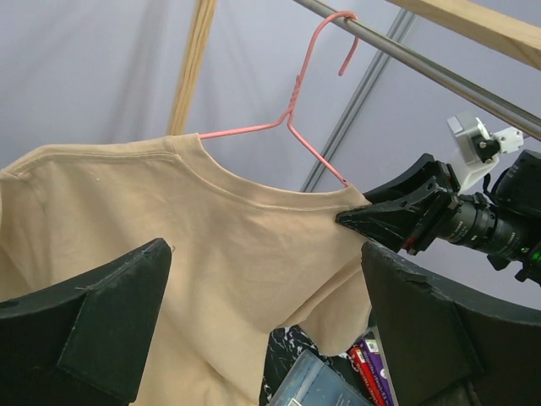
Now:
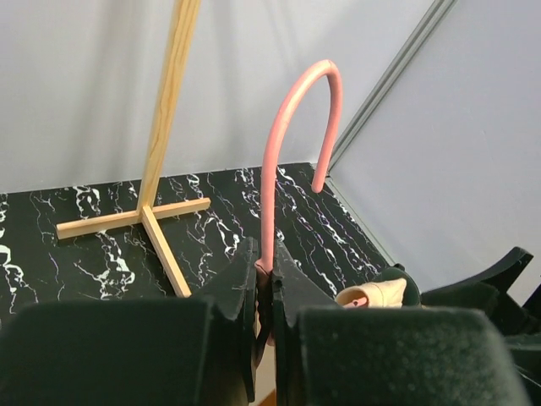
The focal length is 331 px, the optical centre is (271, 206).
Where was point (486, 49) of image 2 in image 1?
[413, 102]
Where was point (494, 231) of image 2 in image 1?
[442, 254]
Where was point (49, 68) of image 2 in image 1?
[47, 135]
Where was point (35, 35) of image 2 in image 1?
[39, 111]
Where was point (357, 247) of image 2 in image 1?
hidden
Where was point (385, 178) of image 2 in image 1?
hidden
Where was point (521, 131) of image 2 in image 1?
hidden
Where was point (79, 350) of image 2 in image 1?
on the gripper
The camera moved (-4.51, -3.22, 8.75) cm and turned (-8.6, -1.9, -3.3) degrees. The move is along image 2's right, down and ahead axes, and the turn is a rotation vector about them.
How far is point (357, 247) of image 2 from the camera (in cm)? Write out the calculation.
Same point in image 1: hidden, so can't triangulate
Depth ~ 80.4 cm
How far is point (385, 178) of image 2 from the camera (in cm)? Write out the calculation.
Same point in image 1: hidden, so can't triangulate
Depth ~ 89.1 cm
